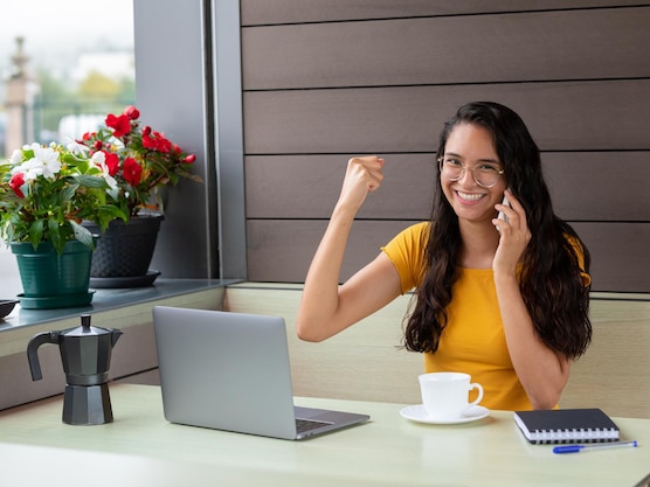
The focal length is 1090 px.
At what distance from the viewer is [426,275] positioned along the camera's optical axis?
8.05 ft

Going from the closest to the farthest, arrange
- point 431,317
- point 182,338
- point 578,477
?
point 578,477 → point 182,338 → point 431,317

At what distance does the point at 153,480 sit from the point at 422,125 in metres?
1.55

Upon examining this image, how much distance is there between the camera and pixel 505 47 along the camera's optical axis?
288 cm

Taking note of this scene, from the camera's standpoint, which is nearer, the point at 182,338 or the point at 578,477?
the point at 578,477

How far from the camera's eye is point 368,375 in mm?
2963

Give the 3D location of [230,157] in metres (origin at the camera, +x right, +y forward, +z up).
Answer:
(-0.28, 3.24, 0.26)

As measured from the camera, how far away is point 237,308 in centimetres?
314

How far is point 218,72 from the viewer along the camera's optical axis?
3243 mm

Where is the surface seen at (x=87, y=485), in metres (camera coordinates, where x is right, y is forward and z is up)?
(-0.39, 1.76, -0.39)

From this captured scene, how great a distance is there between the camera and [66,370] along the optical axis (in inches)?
81.5

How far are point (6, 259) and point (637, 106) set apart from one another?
1.86 meters

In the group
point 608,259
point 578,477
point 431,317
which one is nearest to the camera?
point 578,477

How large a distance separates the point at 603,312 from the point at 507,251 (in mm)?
581

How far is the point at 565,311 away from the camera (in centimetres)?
229

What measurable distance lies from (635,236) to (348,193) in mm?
865

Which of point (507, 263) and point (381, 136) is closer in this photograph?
point (507, 263)

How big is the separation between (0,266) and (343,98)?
44.7 inches

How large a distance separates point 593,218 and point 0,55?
1744 cm

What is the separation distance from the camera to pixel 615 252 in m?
2.83

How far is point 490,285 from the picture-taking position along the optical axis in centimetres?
239

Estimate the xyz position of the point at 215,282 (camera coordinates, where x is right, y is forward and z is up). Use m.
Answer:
(-0.32, 3.21, -0.11)

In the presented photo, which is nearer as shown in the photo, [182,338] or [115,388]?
[182,338]
